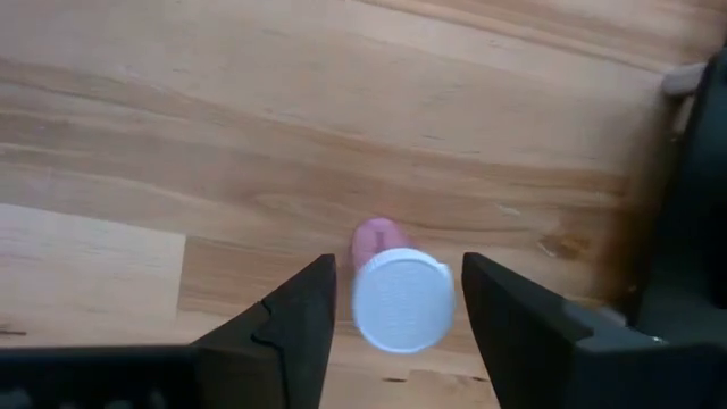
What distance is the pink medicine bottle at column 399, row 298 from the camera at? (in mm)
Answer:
It's roughly 92 millimeters from the lens.
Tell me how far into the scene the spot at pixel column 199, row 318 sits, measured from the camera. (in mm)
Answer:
Close to 151 millimeters.
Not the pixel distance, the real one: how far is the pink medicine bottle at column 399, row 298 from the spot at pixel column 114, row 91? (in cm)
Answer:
Approximately 12.9 centimeters.
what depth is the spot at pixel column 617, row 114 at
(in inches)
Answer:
About 6.1 inches.
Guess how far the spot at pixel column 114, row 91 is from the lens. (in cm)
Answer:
Somewhere near 13.5 centimeters.
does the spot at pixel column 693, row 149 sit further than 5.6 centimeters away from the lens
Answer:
Yes.
